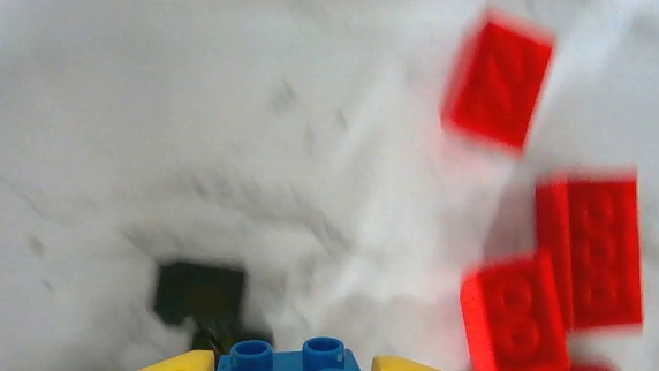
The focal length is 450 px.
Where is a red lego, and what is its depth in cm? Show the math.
Pixel: (509, 305)
Opposite edges: (467, 332), (560, 314)
Size in pixels = sqrt((560 - 467)^2 + (332 - 314)^2) = 95 px
Actual size ≈ 3.6 cm
Depth = focal length * actual size / size in pixels = 450 * 3.6 / 95 = 17.1 cm
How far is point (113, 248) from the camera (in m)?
0.183
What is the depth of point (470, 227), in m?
0.197
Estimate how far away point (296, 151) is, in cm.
19.0
